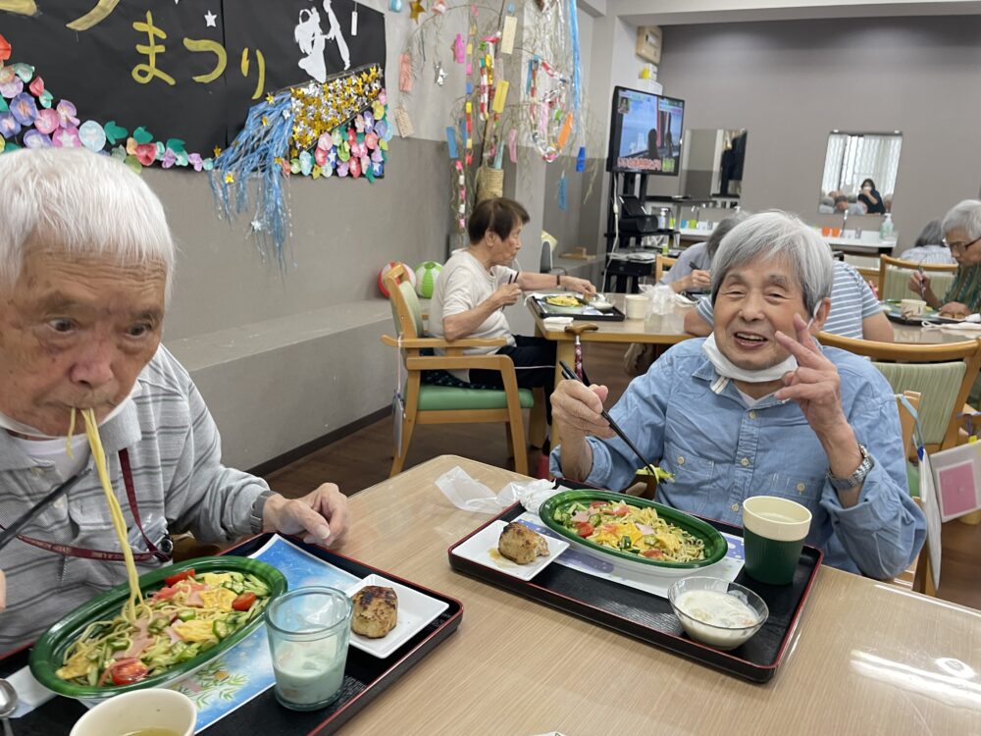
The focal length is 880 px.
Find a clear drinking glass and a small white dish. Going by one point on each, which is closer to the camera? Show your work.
Clear drinking glass: pixel (309, 645), depth ≈ 71.7 cm
Small white dish: pixel (500, 562), depth ≈ 92.1 cm
Compare the depths: 71.7 < 92.1
Answer: clear drinking glass
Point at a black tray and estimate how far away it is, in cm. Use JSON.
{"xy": [657, 610], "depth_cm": 85.9}
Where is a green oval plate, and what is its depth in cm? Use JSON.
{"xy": [113, 606], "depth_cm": 81.1}
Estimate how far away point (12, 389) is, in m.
0.783
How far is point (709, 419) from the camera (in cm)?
118.2
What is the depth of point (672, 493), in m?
1.195
